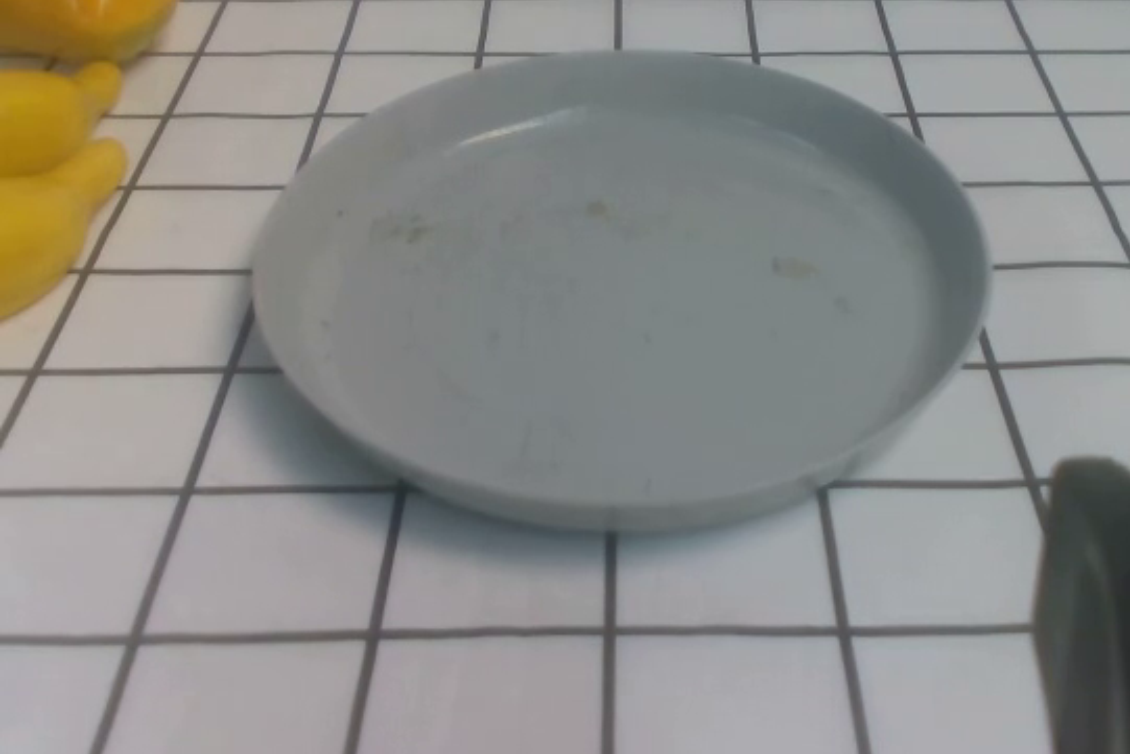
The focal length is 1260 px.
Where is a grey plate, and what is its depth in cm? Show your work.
Pixel: (638, 293)
Opposite edges: (255, 291), (986, 291)
Apparent size = 986 − 255 = 731 px
True size ≈ 18.9 cm
Depth = focal length × true size ÷ apparent size = 1260 × 18.9 ÷ 731 = 32.6 cm
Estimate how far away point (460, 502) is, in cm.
28.6
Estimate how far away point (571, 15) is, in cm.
47.9
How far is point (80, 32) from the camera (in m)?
0.42
